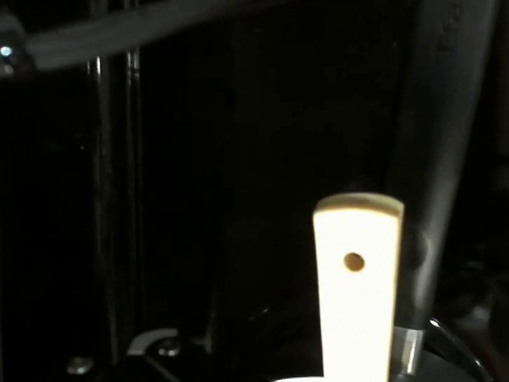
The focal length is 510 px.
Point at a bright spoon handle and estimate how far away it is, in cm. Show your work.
Location: (357, 312)
Edges: (319, 304), (396, 304)
Span in the image = 396 - 319 = 77 px
True span ≈ 2.5 cm
Depth = focal length * true span / span in the image = 510 * 2.5 / 77 = 16.6 cm
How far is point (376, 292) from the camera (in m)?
0.166
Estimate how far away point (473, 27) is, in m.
0.178
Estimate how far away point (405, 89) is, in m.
0.189
